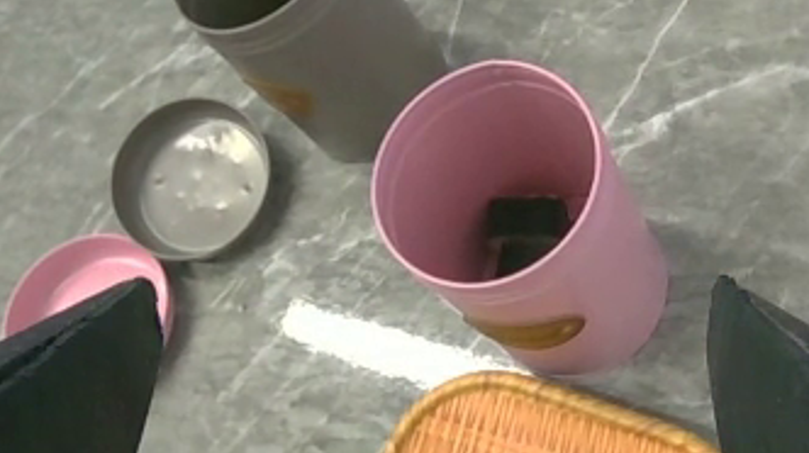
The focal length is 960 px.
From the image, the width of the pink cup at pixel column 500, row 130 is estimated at 9.3 cm.
